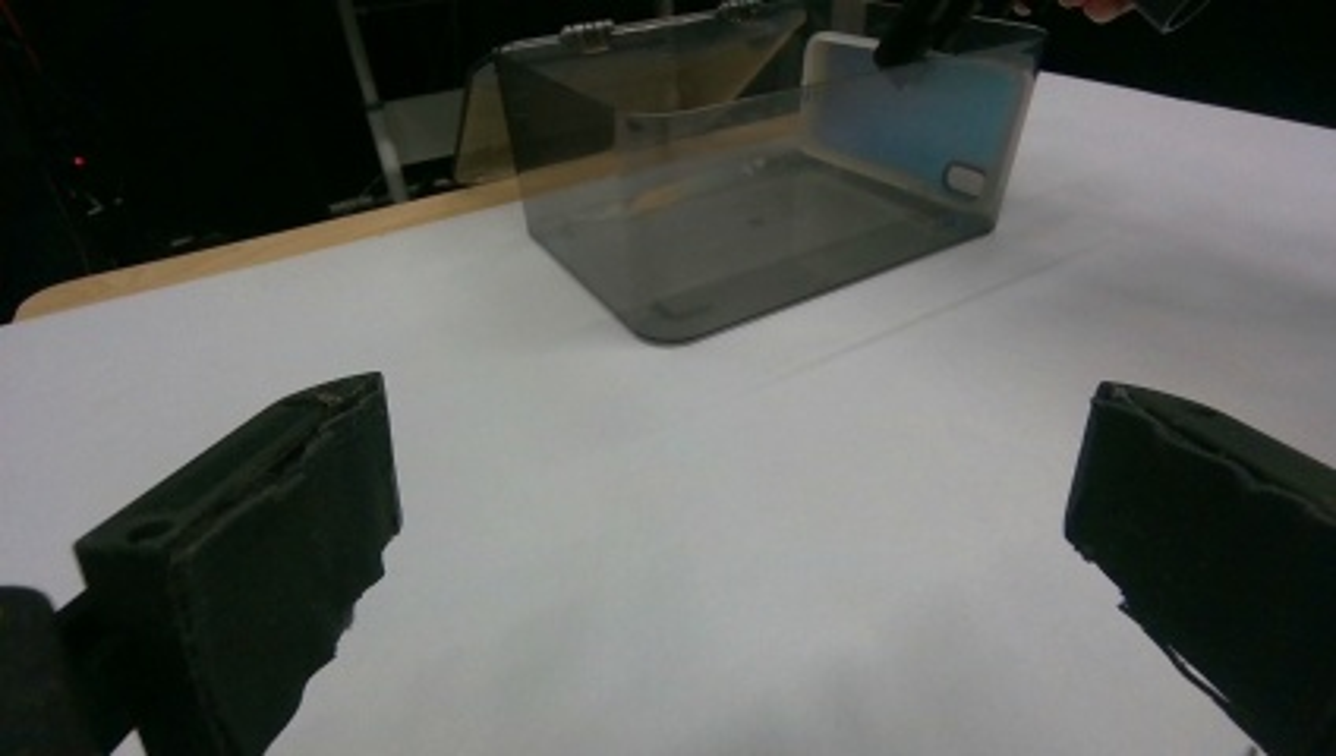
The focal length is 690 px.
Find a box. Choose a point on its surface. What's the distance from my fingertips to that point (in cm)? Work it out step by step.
Where the fingertips would meet: pixel (726, 424), depth: about 11.4 cm
Box: pixel (748, 168), depth: about 26.7 cm
Forward = object depth - fingertip depth = 26.7 - 11.4 = 15.3 cm
Right of the fingertips: about 2.2 cm
Down from the fingertips: about -9.0 cm
Total distance = sqrt(forward^2 + right^2 + down^2) = sqrt(15.3^2 + 2.2^2 + (-9.0)^2) = 17.9 cm
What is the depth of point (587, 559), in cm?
20.8
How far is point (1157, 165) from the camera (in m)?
0.44
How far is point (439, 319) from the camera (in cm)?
32.6
